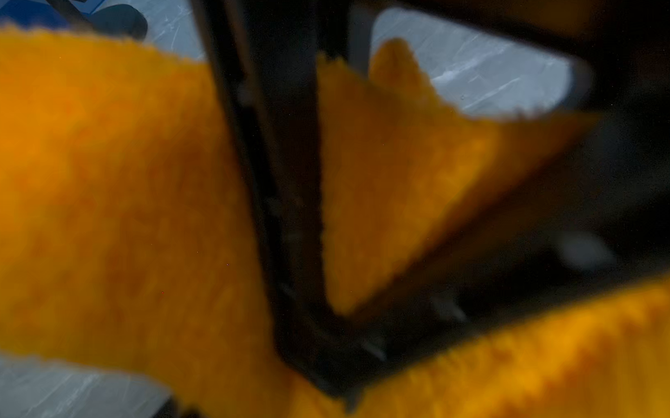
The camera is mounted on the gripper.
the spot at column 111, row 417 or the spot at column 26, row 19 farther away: spot at column 26, row 19
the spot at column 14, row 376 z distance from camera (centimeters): 18.6
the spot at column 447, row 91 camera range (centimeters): 19.2
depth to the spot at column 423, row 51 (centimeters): 21.0
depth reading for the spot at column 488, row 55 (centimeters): 19.5
